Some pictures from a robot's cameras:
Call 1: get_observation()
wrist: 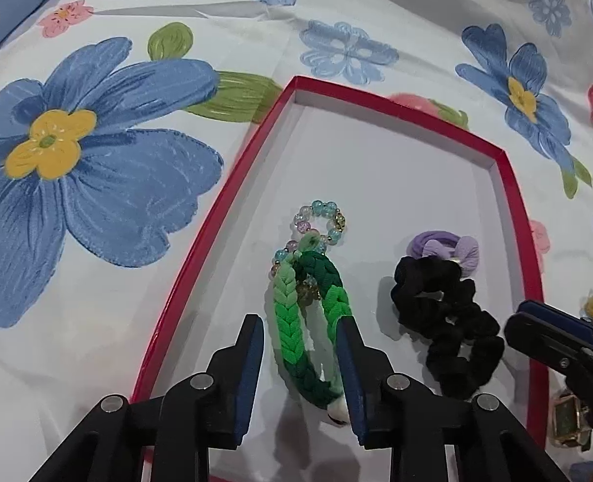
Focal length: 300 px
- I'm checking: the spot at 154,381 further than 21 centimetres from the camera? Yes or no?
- No.
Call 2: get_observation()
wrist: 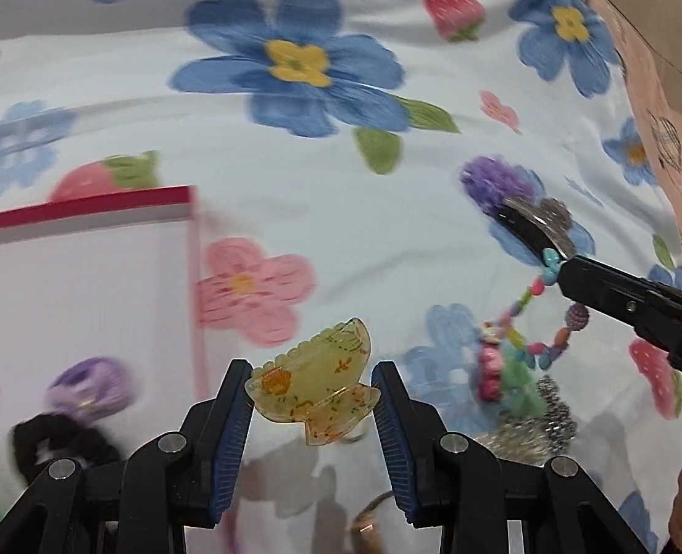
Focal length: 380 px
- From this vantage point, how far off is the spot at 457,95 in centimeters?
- 48 centimetres.
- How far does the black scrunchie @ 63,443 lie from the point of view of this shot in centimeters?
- 14 centimetres.
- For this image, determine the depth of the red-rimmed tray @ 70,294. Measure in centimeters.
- 20 centimetres.
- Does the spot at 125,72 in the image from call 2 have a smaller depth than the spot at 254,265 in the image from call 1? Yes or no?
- No.
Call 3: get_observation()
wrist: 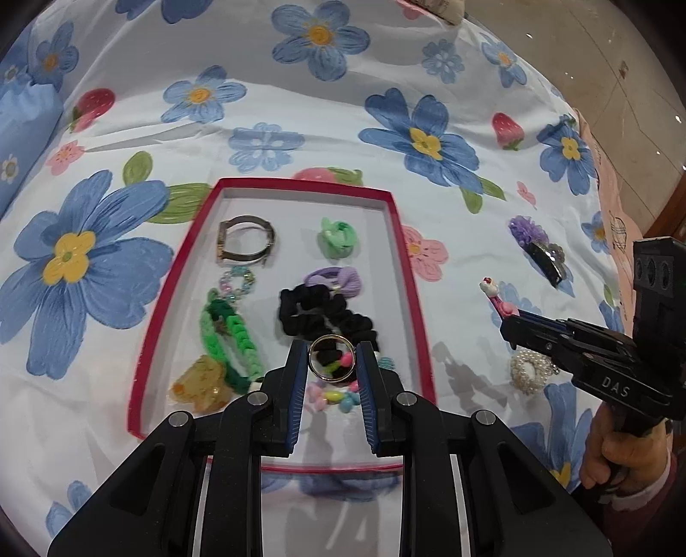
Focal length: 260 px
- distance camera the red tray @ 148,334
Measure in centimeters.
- 16 centimetres.
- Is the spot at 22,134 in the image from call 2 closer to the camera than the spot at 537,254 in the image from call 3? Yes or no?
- Yes.
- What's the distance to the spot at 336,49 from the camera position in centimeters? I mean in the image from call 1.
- 29 centimetres.
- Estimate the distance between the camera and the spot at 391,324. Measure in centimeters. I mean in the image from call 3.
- 23 centimetres.
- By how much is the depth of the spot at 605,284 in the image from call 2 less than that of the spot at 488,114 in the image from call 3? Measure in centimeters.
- 32 centimetres.
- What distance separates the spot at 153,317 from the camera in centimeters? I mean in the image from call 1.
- 14 centimetres.
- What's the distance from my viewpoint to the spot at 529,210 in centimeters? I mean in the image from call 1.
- 24 centimetres.
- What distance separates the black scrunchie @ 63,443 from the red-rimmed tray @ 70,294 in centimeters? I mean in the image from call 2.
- 10 centimetres.
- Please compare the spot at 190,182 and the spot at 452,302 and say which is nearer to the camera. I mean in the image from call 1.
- The spot at 452,302.
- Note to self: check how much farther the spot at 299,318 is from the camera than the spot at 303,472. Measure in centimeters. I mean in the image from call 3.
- 7 centimetres.
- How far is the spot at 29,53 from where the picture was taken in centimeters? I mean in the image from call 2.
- 24 centimetres.
